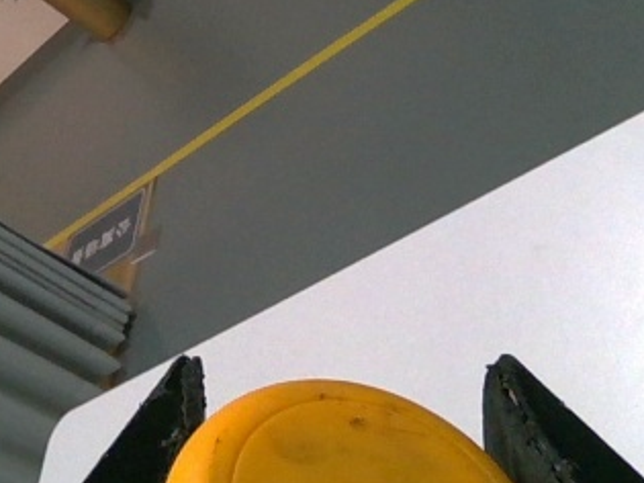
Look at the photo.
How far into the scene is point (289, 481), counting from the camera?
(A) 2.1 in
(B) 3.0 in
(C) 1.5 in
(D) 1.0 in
(B) 3.0 in

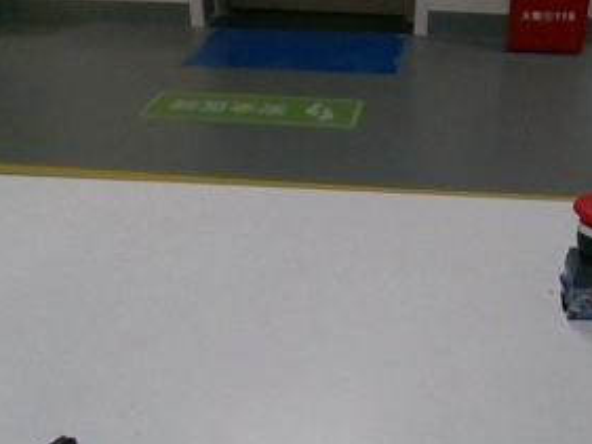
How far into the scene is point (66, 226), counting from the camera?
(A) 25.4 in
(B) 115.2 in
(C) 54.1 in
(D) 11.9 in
(A) 25.4 in

